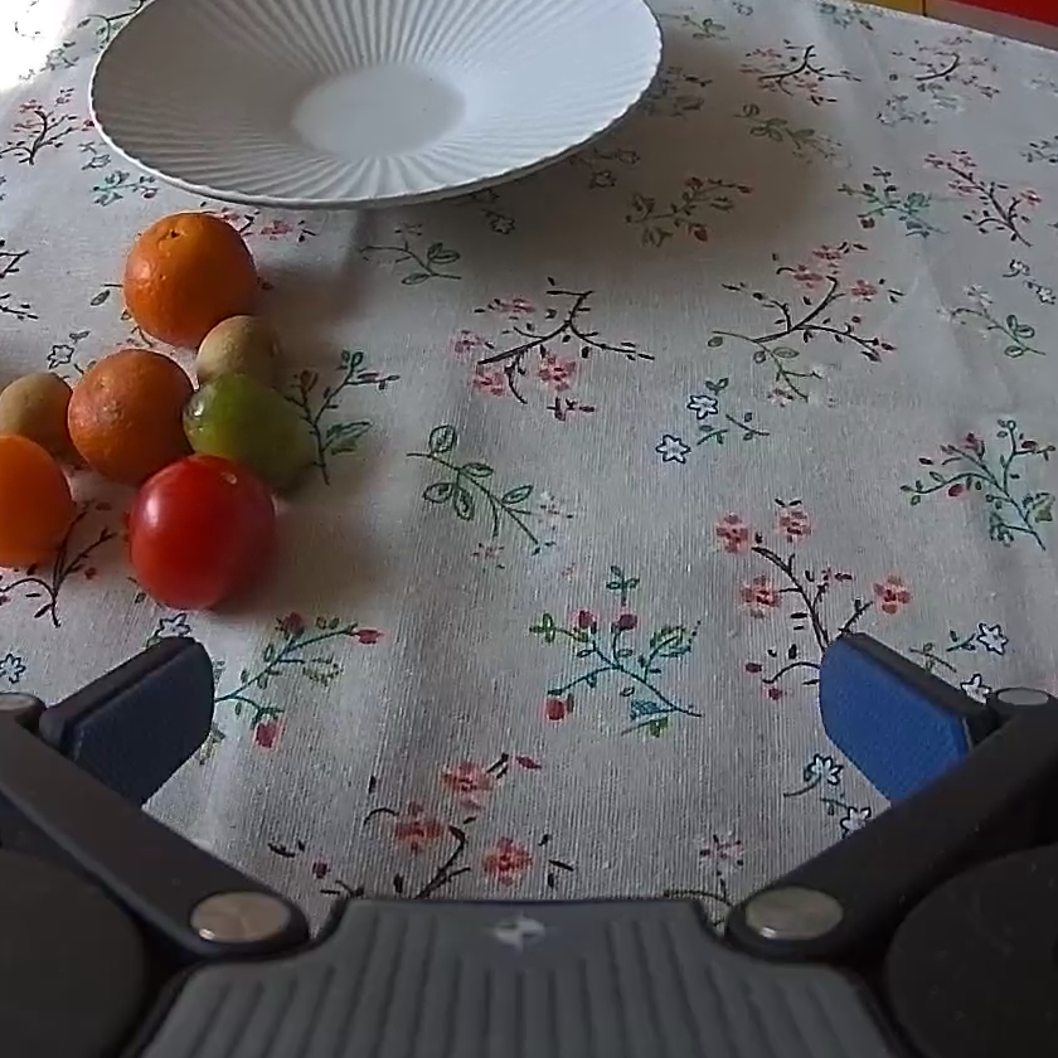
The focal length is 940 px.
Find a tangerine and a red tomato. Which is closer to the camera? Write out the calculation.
Tangerine: pixel (190, 271), depth ≈ 25.8 cm
Red tomato: pixel (204, 515), depth ≈ 20.6 cm
Depths: 20.6 < 25.8
Closer: red tomato
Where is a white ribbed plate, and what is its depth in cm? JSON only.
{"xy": [393, 66], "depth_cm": 37.0}
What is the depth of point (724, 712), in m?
0.208
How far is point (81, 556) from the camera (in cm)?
23.2
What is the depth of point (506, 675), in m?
0.213
